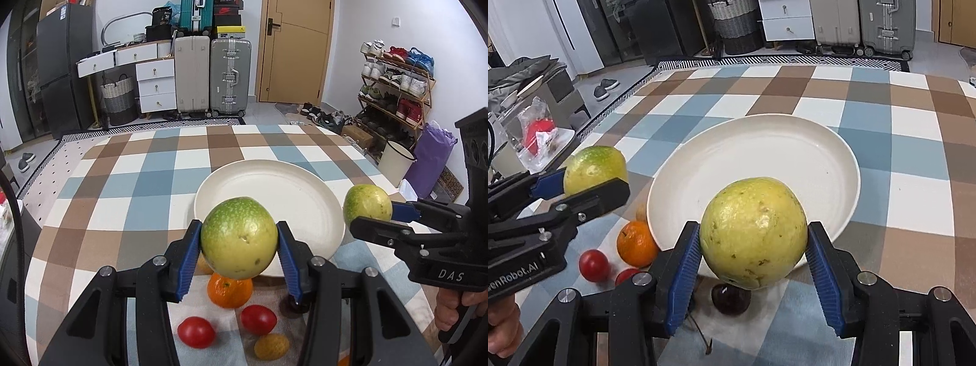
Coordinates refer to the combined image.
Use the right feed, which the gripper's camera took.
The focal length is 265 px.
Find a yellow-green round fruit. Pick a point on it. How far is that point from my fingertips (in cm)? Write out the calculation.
Where the fingertips would meet: pixel (755, 237), depth ≈ 12.9 cm
Yellow-green round fruit: pixel (753, 232), depth ≈ 10.2 cm
Ahead = object depth - fingertip depth = 10.2 - 12.9 = -2.7 cm
Right of the fingertips ≈ -0.1 cm
Down from the fingertips ≈ -0.9 cm
Straight-line distance = √(ahead² + right² + down²) = √((-2.7)² + (-0.1)² + (-0.9)²) = 2.8 cm
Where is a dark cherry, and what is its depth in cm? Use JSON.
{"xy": [730, 299], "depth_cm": 19.0}
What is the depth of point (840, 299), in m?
0.070
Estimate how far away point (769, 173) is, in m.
0.312
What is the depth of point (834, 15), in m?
1.654
